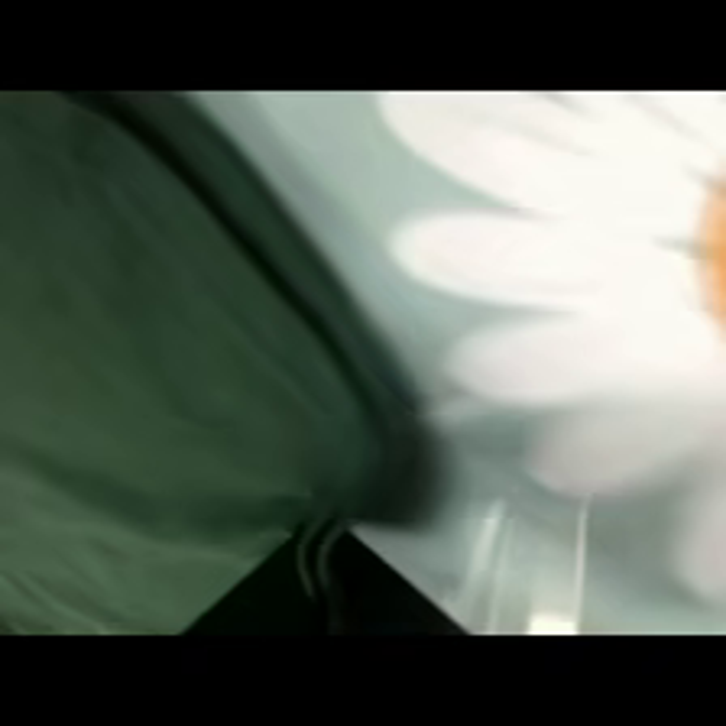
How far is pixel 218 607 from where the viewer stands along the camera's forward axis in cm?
14.1

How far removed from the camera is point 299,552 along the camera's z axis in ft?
0.566

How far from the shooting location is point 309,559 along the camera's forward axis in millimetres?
170

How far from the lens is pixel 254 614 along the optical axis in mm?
137

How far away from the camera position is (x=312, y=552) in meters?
0.174

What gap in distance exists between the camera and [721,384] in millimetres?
111

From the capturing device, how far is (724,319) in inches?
4.12

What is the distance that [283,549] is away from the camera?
17.6cm
